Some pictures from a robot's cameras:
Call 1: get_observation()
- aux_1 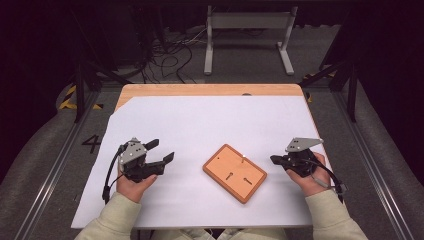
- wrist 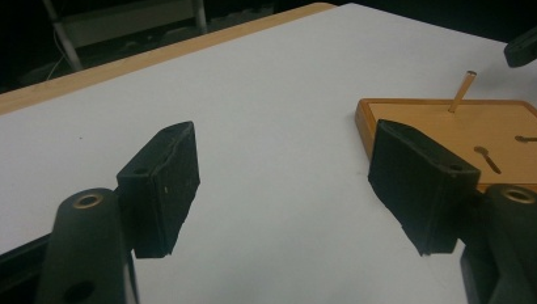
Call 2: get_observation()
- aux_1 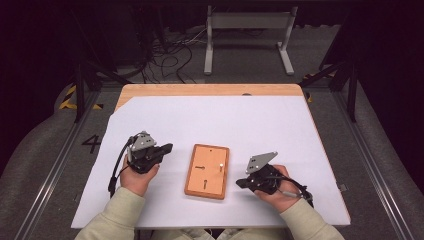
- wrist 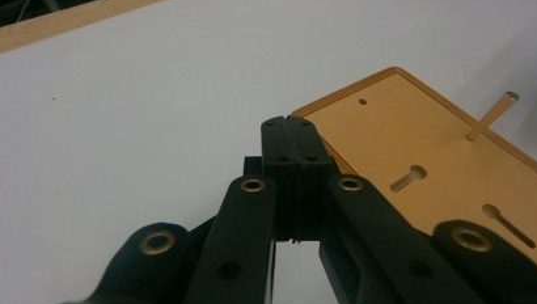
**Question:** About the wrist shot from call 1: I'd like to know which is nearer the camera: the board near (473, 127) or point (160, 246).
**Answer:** point (160, 246)

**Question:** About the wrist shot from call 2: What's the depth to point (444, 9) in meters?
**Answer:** 0.365

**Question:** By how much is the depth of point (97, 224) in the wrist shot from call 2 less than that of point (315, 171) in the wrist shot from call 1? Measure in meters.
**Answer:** 0.074

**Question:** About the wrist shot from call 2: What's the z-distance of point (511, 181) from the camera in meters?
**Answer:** 0.191

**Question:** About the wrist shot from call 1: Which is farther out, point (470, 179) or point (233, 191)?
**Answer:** point (233, 191)

